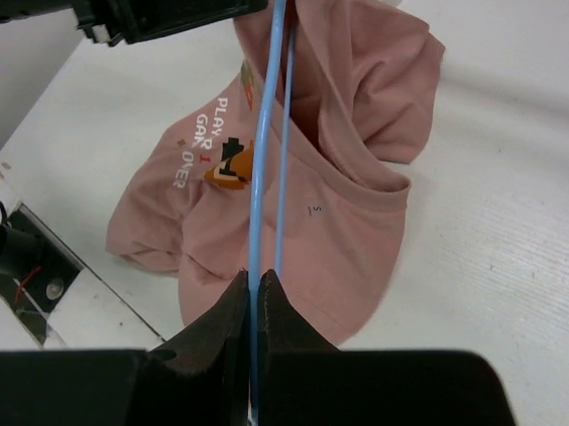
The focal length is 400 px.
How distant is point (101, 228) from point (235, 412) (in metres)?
0.550

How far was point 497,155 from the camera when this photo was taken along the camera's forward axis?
1.271 feet

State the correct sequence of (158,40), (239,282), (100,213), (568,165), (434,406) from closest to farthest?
(434,406)
(239,282)
(568,165)
(100,213)
(158,40)

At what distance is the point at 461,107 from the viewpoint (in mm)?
419

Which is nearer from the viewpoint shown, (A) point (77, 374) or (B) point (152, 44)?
(A) point (77, 374)

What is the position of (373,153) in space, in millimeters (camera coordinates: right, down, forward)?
(90, -60, 408)

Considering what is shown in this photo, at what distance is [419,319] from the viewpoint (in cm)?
36.0

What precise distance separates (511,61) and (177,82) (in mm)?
436

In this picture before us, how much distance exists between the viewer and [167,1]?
22.8 centimetres

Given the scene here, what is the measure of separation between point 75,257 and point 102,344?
0.464 feet

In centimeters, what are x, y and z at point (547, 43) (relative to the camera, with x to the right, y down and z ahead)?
(26.4, -17.0, 41.0)

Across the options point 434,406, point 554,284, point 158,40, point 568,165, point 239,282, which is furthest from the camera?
point 158,40

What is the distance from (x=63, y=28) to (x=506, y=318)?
0.865m

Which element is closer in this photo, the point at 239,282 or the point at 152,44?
the point at 239,282

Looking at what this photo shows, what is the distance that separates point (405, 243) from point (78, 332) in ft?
1.358

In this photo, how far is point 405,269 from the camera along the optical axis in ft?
1.248

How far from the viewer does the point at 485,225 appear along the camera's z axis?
0.369m

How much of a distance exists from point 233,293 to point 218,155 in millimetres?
378

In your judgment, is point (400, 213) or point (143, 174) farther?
point (143, 174)

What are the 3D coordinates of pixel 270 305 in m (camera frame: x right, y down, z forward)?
(-0.004, 0.024, 0.103)

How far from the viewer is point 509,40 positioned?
42.5 centimetres

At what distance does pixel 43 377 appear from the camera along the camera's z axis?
31 millimetres

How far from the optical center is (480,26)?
44.4cm
